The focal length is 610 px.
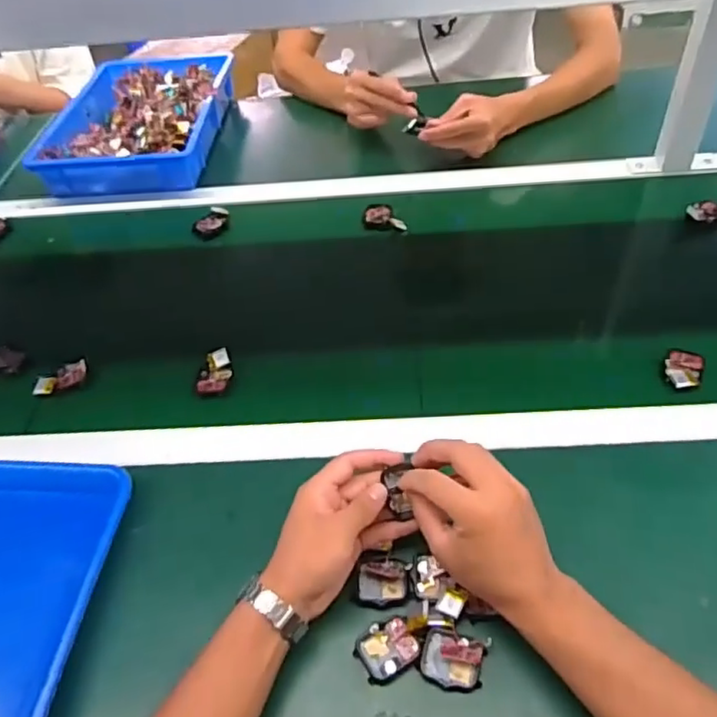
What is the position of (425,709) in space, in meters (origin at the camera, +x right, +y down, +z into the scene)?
(0.048, 0.251, 0.426)

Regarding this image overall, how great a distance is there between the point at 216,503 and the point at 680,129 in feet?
2.400

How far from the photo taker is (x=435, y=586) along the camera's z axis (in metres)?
0.477

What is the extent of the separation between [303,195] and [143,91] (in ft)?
1.106

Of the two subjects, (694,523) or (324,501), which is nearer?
(324,501)

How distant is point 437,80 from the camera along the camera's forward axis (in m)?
1.098

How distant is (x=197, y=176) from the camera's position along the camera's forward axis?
884 millimetres

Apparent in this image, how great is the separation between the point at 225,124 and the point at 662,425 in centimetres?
81.2

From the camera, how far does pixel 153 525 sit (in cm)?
55.1

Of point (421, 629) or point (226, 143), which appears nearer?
point (421, 629)

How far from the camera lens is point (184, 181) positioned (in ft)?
2.847

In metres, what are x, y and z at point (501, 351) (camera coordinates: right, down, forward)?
(0.152, -0.007, 0.640)

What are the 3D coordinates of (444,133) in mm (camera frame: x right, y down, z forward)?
(120, -312, 849)

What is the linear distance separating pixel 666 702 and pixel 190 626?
0.385 m

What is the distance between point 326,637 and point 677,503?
32.9cm

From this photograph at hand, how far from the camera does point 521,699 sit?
0.425 metres

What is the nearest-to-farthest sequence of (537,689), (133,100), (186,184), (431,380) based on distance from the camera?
(537,689) < (431,380) < (186,184) < (133,100)

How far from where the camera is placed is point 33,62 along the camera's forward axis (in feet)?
3.738

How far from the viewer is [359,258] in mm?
873

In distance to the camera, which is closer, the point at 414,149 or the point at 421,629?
the point at 421,629

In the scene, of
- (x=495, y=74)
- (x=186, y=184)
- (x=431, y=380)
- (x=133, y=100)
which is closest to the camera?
(x=431, y=380)

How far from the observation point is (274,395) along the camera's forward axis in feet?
2.120
